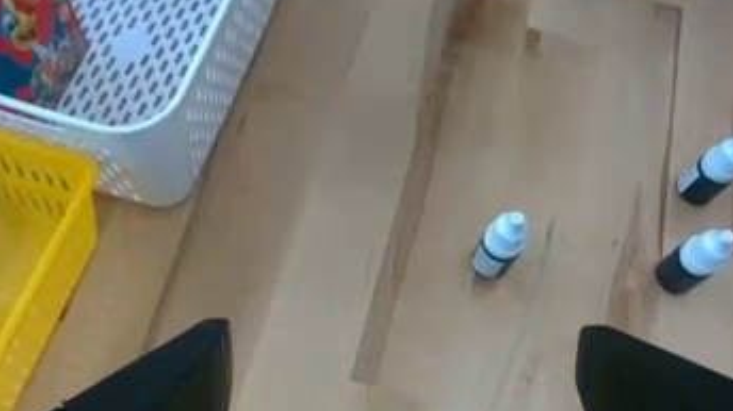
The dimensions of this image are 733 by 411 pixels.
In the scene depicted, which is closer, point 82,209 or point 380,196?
point 82,209

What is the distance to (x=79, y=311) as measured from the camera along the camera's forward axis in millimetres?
307

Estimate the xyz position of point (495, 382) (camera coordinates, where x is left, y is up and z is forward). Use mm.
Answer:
(-57, -79, 308)

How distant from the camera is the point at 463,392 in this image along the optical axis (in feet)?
0.999

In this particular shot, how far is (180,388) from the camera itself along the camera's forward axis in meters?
0.081

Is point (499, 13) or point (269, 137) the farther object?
point (499, 13)

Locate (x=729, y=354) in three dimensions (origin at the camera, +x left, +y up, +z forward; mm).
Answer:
(-169, -70, 322)

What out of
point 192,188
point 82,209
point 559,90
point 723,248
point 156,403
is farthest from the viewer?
point 559,90

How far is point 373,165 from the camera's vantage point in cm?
35.3

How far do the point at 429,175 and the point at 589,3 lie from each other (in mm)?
155

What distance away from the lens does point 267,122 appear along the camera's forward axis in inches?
14.14

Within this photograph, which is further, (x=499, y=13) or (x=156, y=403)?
(x=499, y=13)

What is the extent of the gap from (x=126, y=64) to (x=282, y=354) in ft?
0.580

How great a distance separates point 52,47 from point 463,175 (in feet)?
0.682

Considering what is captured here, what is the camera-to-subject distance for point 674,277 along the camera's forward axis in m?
0.325

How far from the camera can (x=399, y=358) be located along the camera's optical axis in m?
0.309

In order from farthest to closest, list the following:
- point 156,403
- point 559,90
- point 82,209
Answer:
point 559,90
point 82,209
point 156,403

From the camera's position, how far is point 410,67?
0.382 metres

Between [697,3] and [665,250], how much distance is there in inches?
6.62

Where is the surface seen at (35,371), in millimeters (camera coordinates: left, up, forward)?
(145, -73, 293)

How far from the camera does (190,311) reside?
311 millimetres

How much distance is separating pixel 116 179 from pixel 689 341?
0.270 m

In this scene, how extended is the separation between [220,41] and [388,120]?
107 millimetres
